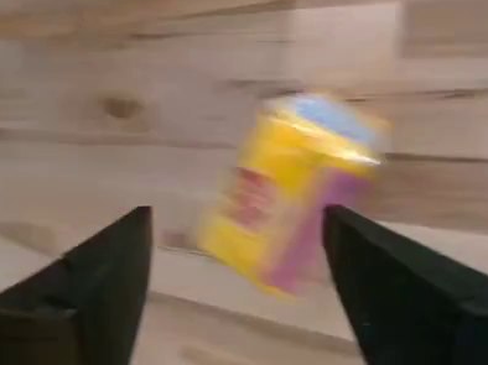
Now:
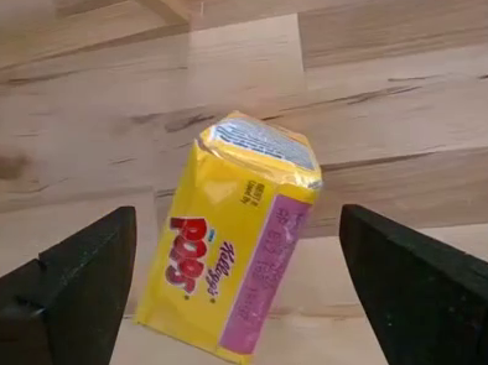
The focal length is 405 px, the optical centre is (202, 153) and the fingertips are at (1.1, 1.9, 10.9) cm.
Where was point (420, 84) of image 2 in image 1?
out of view
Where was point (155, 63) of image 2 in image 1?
[258, 35]
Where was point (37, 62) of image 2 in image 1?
[159, 22]
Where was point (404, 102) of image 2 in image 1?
out of view
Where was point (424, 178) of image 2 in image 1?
out of view
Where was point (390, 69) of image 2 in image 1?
out of view
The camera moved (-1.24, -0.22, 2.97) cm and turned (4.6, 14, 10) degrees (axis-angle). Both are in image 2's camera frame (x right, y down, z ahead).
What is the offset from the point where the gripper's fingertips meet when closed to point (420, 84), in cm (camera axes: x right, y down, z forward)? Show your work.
In image 1: out of view, so can't triangulate
Estimated depth ~ 22.1 cm
Right of the camera = (x - centre x) * depth / focal length = (420 - 202) * 22.1 / 405 = 11.9 cm
Down from the camera = (y - centre y) * depth / focal length = (84 - 153) * 22.1 / 405 = -3.8 cm
From the fingertips = (right, down, depth) - fingertips = (11.9, -3.8, 22.1) - (1.1, 1.9, 10.9) = (10.8, -5.7, 11.2) cm
Between the fingers? no
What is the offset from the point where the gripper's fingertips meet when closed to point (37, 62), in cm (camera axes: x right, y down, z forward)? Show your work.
In image 1: (159, 22)
Lens distortion: small
Without the rotation = (159, 22) rotated by (-4.6, -14, -10) degrees = (36, 69)
Parallax in y = 69 - 62 = 7 px, too small to triangulate
Estimated depth ~ 25.8 cm
Right of the camera = (x - centre x) * depth / focal length = (37 - 202) * 25.8 / 405 = -10.5 cm
Down from the camera = (y - centre y) * depth / focal length = (62 - 153) * 25.8 / 405 = -5.8 cm
From the fingertips = (right, down, depth) - fingertips = (-10.5, -5.8, 25.8) - (1.1, 1.9, 10.9) = (-11.6, -7.7, 14.9) cm
Between the fingers? no
